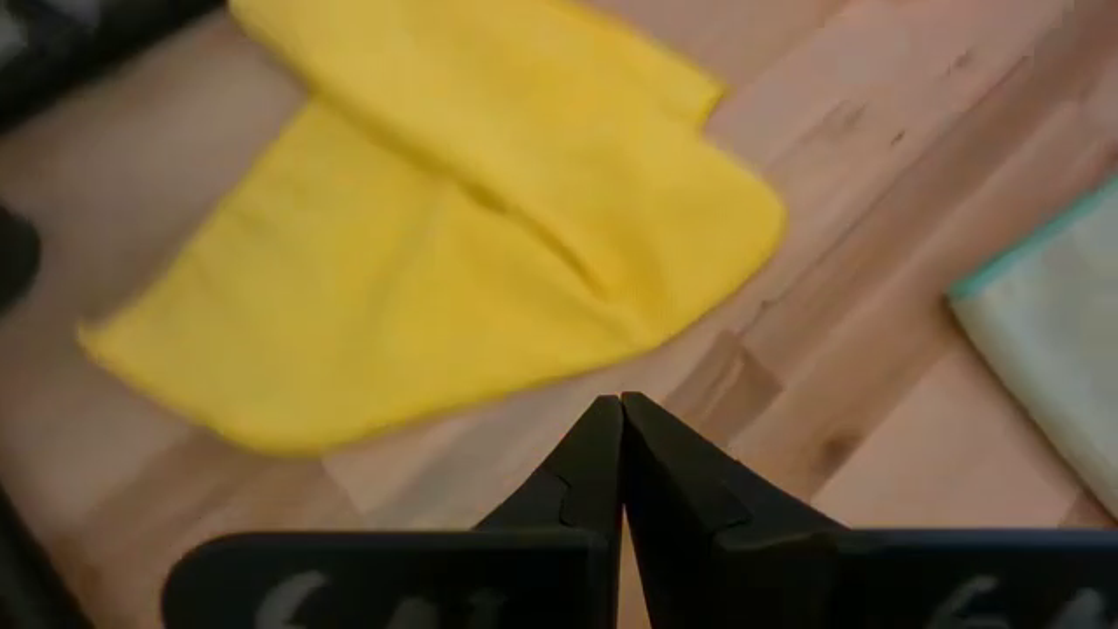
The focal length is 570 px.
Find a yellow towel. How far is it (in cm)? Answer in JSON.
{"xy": [453, 245], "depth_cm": 27.4}
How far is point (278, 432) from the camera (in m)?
0.250
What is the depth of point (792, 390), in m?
0.275
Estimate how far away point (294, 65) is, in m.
0.298
